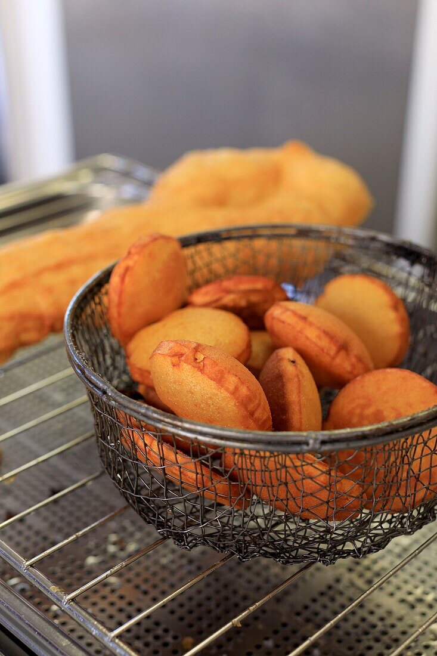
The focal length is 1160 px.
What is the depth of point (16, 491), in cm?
77.5
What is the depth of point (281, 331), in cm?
67.6
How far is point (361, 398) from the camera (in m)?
0.65
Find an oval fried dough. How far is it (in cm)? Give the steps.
Pixel: (208, 386)
Opposite edges: (151, 355), (271, 420)
Span in pixels = √((271 − 151)² + (420 − 355)²) = 136 px
True span ≈ 7.0 cm
Depth = focal length × true span ÷ span in pixels = 1160 × 7.0 ÷ 136 = 59.7 cm
